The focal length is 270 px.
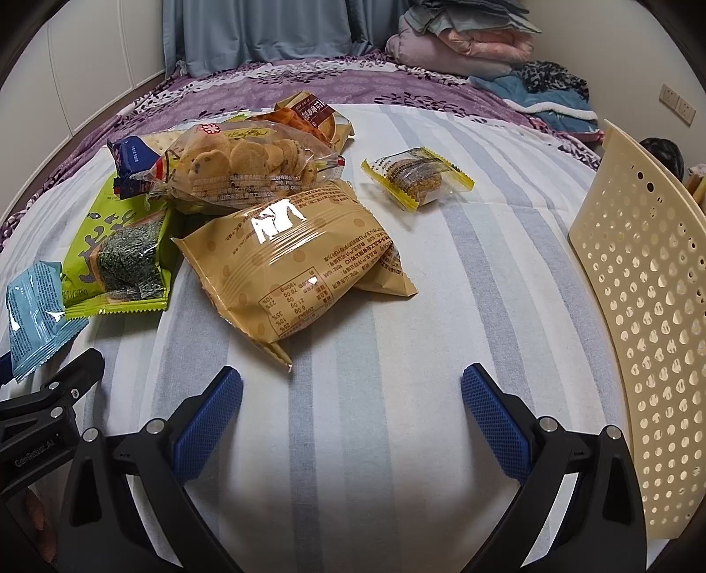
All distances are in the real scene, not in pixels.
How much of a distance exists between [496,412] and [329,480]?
0.066 m

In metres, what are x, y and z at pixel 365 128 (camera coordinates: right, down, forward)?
(0.015, -0.182, 0.267)

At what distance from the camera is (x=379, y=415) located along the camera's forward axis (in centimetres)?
10.1

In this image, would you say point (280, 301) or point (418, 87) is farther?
point (418, 87)

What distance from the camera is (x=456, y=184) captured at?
0.571 ft

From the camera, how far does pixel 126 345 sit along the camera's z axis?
11.5 centimetres

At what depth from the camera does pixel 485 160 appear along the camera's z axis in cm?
23.1

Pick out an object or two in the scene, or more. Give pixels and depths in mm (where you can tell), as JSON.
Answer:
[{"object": "cookie bag", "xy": [247, 168], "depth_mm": 111}, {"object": "cream perforated plastic basket", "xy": [644, 309]}, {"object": "small yellow-edged wrapped cake", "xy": [417, 179], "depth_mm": 157}, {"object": "purple floral blanket", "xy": [309, 88]}, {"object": "tan snack bag", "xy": [291, 265], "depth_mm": 105}]

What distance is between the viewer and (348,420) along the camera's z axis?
9.9 centimetres

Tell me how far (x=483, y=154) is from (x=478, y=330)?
0.719ft

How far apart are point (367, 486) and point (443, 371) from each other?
5.9 centimetres

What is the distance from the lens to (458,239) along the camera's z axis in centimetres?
15.8

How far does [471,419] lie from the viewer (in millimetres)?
99

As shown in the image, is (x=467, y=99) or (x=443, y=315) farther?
(x=467, y=99)

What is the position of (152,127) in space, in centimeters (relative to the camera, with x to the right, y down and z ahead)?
(-56.8, -46.5, 50.5)

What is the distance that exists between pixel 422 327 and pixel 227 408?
0.093m

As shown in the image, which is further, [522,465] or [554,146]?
[554,146]

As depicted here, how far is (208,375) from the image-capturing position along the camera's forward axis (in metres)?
0.107
